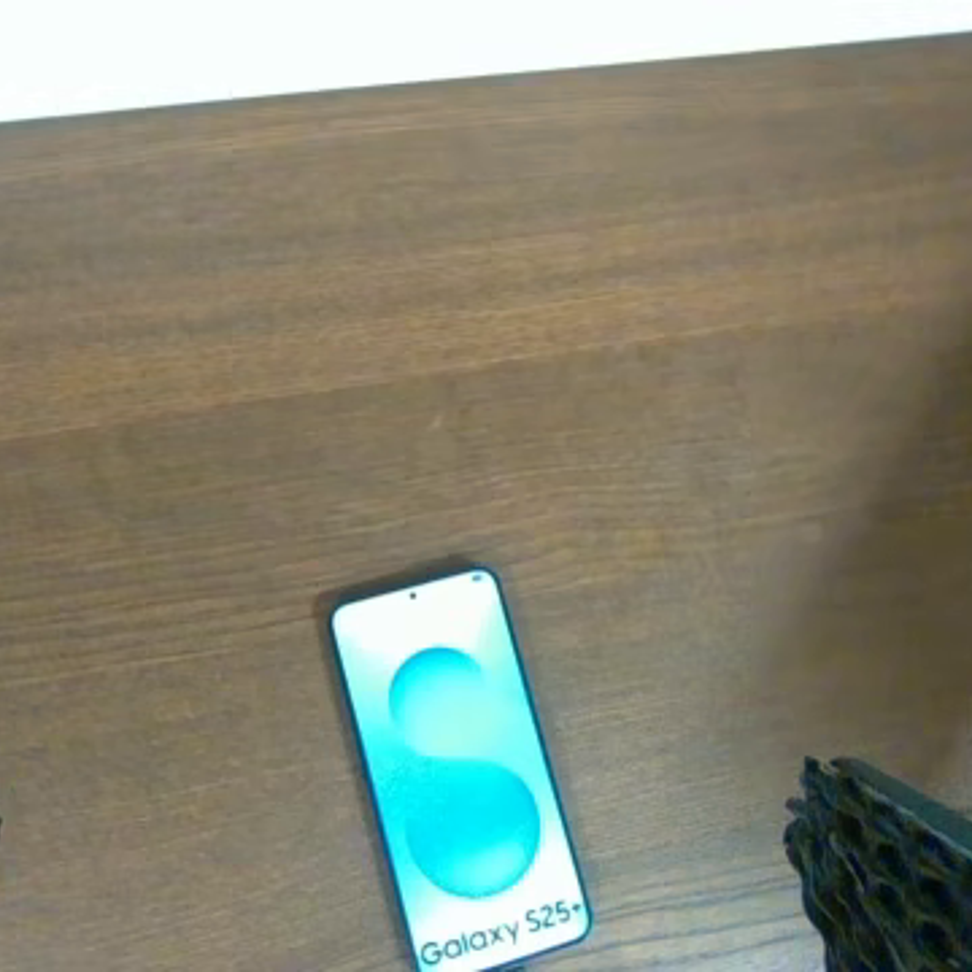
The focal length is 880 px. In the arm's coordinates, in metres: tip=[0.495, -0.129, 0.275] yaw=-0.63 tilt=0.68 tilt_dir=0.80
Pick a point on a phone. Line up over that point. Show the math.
Phone: pixel (460, 784)
Going straight down, the gripper lands at: (328, 711)
Offset right in the image ≈ 0.054 m
Offset up in the image ≈ -0.029 m
Image right, in the arm's axes = (cos(yaw), sin(yaw)) = (cos(-0.63), sin(-0.63)) = (0.808, -0.589)
Image up, in the arm's axes = (-sin(yaw), cos(yaw)) = (0.589, 0.808)
Move = offset right · image right + offset up · image up = 0.054 · (0.808, -0.589) + (-0.029) · (0.589, 0.808) = (0.027, -0.055) m
Goal = tip + move = (0.495, -0.129) + (0.027, -0.055) = (0.522, -0.184) m
Length of the move = √(0.027² + (-0.055)²) = 0.061 m
Lined up before the move (within 0.02 m)? 0.061 ≥ 0.02, so no
